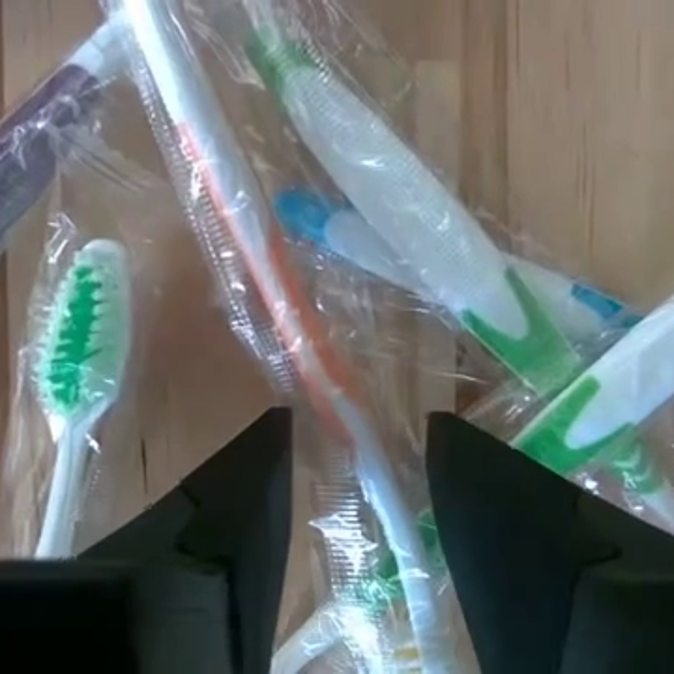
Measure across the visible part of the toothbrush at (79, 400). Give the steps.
True size ≈ 1.2 cm
Opposite edges: (39, 390), (110, 408)
Apparent size = √((110 - 39)² + (408 - 390)²) = 73 px
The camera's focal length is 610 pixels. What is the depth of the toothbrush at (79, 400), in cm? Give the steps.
Distance = focal length · true size / apparent size = 610 · 1.2 / 73 = 10.0 cm
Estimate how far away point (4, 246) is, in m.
0.106
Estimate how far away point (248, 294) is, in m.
0.111
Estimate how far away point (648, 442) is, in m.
0.120
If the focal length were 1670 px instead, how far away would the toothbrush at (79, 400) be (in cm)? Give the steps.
Distance = focal length · true size / apparent size = 1670 · 1.2 / 73 = 27.5 cm
